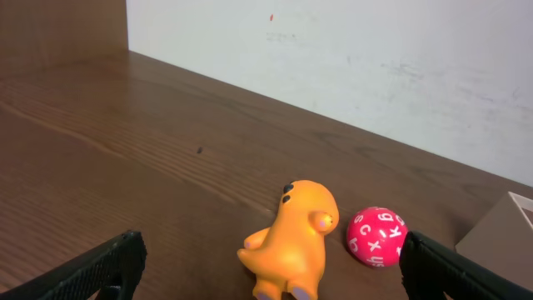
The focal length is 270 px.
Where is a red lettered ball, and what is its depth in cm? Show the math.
Pixel: (378, 230)
Endpoints: (366, 263), (384, 208)
Apparent span = √((384 − 366)² + (263 − 208)²) = 58 px
Real span ≈ 6.2 cm
Distance = focal length × real span / apparent span = 270 × 6.2 / 58 = 28.9 cm
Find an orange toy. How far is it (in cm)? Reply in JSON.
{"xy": [284, 253], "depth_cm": 22.2}
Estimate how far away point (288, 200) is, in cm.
28.1
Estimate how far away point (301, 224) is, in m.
0.25
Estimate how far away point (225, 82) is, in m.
0.65
